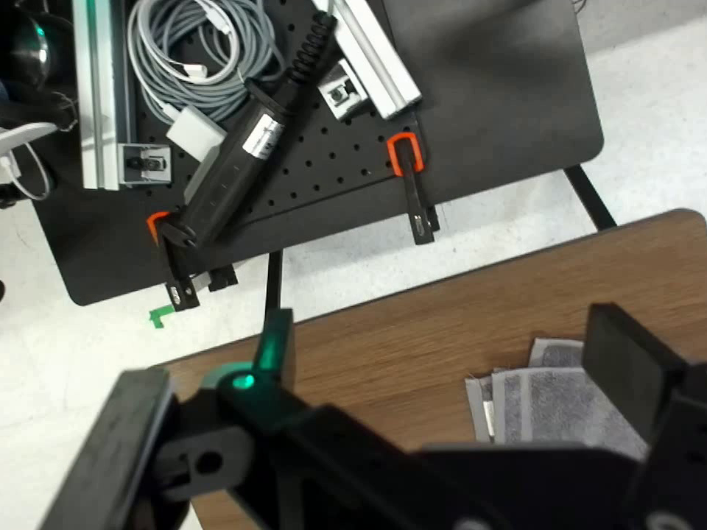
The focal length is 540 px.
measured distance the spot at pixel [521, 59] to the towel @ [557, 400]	0.343 m
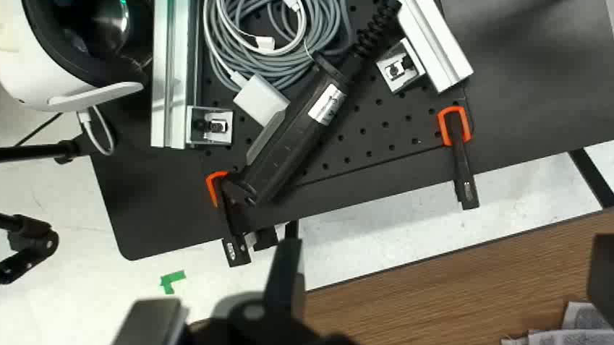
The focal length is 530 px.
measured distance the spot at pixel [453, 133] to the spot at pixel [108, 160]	0.412 m
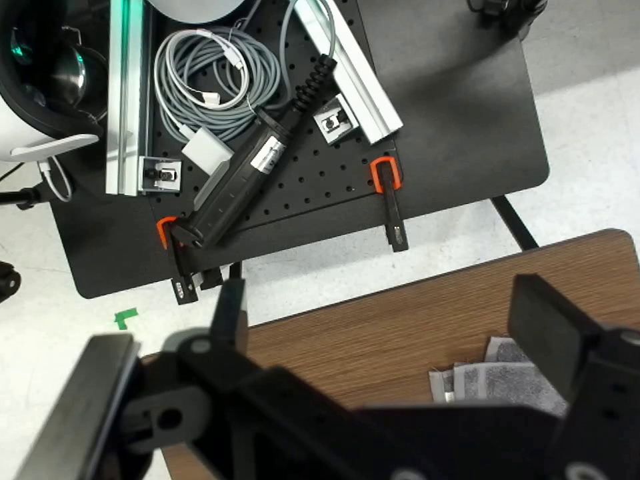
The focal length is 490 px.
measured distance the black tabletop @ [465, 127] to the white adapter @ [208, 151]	0.299 m
